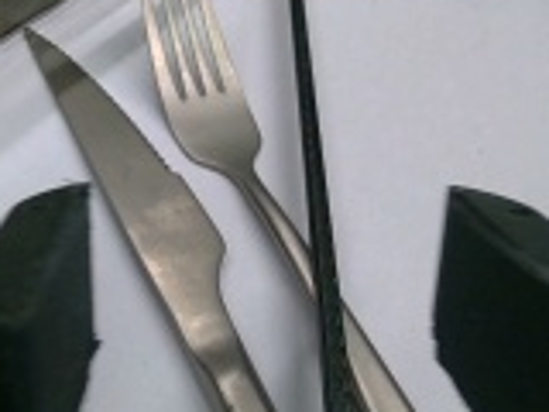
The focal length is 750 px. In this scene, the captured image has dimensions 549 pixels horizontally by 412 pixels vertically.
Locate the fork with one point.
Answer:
(217, 125)

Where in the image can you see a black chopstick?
(320, 218)

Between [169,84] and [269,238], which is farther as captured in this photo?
[169,84]

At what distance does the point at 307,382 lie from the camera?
0.165 m

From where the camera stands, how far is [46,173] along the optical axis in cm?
18.9

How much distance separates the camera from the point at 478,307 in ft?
0.304

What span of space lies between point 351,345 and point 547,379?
9.4cm

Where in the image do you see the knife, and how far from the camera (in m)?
(162, 235), 0.180 m

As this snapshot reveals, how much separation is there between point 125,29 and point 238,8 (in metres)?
0.039

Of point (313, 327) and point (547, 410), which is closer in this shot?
point (547, 410)

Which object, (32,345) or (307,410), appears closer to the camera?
(32,345)

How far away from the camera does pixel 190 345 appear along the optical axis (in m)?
0.162

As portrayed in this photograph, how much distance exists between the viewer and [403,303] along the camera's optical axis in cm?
18.4

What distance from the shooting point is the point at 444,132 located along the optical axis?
8.84 inches

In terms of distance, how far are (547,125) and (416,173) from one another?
0.168 feet

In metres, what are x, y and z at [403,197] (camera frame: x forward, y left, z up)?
(0.205, -0.034, 0.002)

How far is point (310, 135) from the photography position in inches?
8.21

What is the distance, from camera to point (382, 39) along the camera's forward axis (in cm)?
24.7

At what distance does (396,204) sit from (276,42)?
0.069 m

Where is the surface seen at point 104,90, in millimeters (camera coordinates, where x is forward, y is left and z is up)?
(208, 49, 33)
